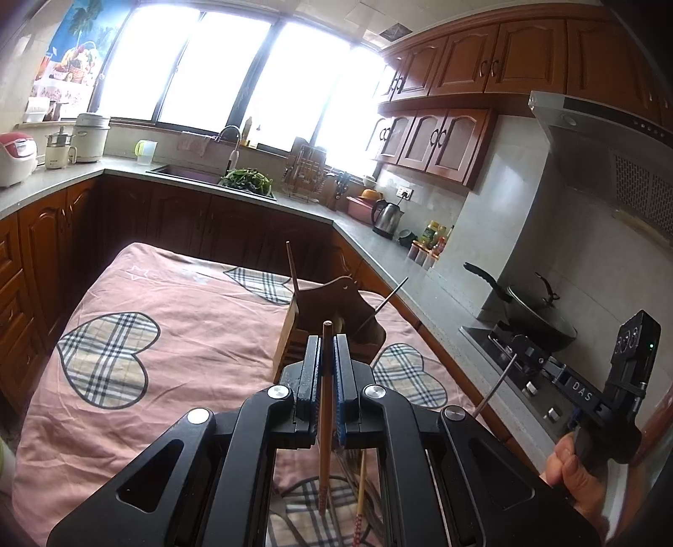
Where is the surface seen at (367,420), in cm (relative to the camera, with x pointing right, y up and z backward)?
(1.3, -4.2, -6.7)

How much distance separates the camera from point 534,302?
64.0cm

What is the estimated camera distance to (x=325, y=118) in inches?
74.31

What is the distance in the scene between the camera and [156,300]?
0.435 metres

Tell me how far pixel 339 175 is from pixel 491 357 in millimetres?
1570

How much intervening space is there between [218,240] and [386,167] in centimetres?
156.5

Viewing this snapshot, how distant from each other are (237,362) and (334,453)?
214mm

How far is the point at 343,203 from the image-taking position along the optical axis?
192.0cm

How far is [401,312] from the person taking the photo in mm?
868

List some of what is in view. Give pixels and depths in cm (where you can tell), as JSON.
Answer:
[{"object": "wooden chopstick", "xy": [324, 421]}, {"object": "pink cloth", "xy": [189, 295], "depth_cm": 50.0}, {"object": "metal stick", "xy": [387, 300]}, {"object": "wooden utensil holder", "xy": [332, 307], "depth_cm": 41.2}, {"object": "wooden stick", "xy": [292, 265]}, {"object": "wok", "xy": [543, 316]}]

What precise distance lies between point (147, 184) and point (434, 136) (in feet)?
5.190

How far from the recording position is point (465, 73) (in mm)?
825

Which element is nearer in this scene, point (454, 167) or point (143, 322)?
point (143, 322)

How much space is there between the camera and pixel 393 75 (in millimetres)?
1436

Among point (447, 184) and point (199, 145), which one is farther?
point (199, 145)

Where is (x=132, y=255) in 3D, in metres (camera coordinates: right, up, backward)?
(-0.474, 0.052, -0.516)

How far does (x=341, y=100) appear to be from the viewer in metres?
1.851

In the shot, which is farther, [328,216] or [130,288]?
[328,216]
